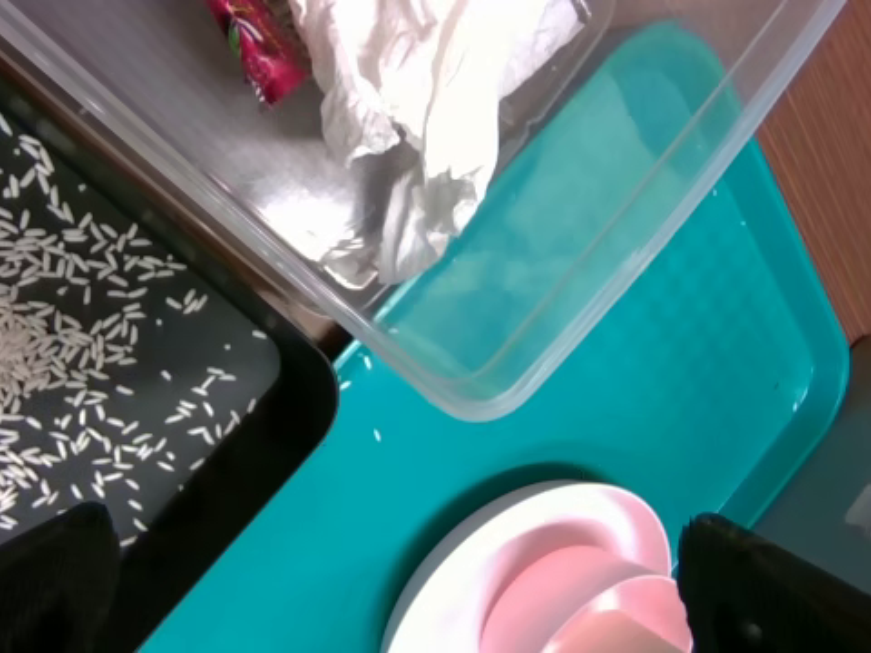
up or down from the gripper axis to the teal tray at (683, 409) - down
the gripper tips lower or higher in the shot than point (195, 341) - lower
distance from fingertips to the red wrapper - 162 mm
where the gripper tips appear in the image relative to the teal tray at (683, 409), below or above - below
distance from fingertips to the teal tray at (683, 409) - 302 mm
